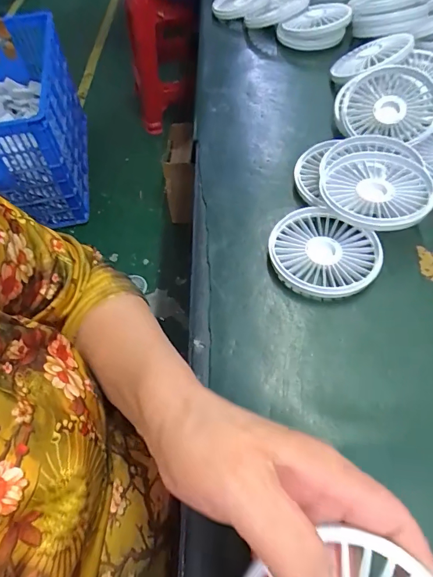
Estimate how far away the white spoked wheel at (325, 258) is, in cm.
32.9
